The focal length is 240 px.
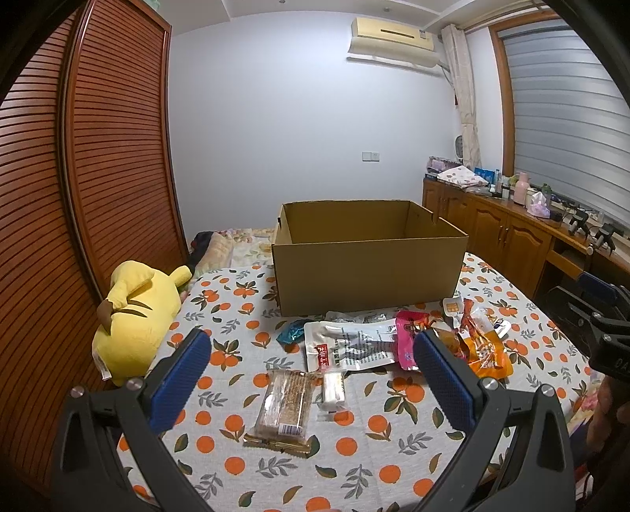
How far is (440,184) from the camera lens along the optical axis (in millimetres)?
1923

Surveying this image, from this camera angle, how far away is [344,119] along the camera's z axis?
1894 mm

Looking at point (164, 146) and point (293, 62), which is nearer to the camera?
point (164, 146)

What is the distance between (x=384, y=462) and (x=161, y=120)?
56.69 inches

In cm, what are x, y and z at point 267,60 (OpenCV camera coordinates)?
(-40.8, -177.9, 155.8)

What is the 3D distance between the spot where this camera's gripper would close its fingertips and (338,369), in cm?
16.6

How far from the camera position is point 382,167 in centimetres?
213.1

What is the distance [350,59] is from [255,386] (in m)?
2.46

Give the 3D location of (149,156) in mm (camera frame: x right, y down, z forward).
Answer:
(-757, -484, 849)

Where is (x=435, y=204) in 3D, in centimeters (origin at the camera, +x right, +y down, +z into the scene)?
(116.7, -54.2, 206.9)

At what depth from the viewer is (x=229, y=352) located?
0.988 feet

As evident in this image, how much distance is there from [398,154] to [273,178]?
122.3 cm

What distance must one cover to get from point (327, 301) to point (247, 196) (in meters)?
1.98

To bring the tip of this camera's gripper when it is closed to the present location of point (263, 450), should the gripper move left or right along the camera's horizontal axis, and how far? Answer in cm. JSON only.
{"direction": "left", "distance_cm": 4.9}

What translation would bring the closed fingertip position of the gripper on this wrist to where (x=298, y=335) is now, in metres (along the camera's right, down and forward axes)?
(-0.020, 0.065, 0.186)

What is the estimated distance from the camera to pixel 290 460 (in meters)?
0.17

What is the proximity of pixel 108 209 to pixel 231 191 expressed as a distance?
1551mm

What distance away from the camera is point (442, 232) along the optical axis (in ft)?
1.31

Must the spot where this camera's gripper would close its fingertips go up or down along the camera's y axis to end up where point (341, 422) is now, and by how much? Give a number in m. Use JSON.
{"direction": "down", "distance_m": 0.130}

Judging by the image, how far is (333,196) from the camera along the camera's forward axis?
222.1 centimetres

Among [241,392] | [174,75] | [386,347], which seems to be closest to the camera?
[241,392]

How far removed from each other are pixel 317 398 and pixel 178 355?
0.20 metres

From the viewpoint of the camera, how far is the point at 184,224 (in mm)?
2138

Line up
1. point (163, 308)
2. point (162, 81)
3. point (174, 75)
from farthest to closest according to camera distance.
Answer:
point (174, 75)
point (162, 81)
point (163, 308)

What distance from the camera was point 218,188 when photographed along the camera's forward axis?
80.32 inches

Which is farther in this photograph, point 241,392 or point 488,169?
point 488,169

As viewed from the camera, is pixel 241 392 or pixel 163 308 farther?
pixel 163 308
